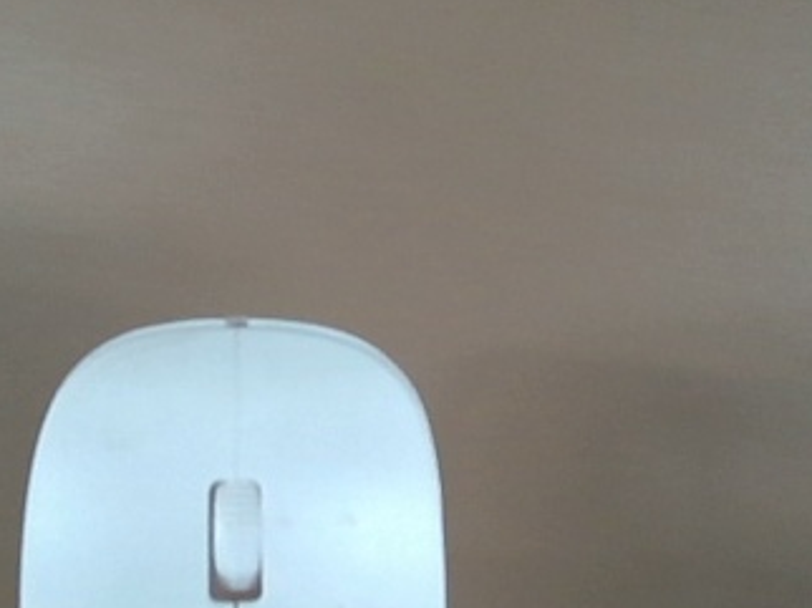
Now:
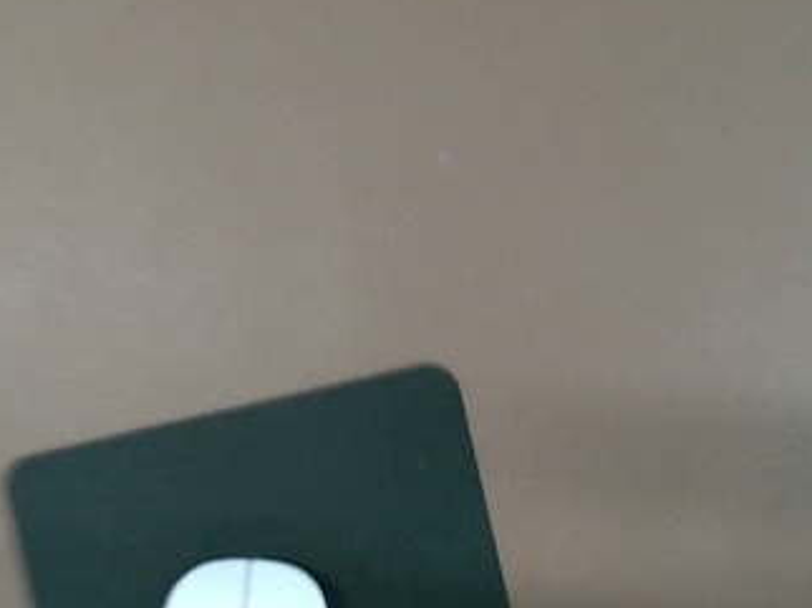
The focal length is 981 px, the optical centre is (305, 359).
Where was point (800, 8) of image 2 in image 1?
out of view
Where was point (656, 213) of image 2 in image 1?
out of view
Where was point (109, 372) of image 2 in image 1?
out of view
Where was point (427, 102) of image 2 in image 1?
out of view
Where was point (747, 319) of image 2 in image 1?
out of view
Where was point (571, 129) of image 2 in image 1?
out of view
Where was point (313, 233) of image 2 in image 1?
out of view
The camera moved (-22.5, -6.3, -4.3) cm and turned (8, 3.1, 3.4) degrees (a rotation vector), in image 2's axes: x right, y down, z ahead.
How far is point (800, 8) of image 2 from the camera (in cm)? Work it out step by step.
Match in image 1: out of view, so can't triangulate
Depth by eye ~ 31.9 cm
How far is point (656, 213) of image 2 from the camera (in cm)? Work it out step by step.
Match in image 1: out of view, so can't triangulate
Depth by eye ~ 32.3 cm
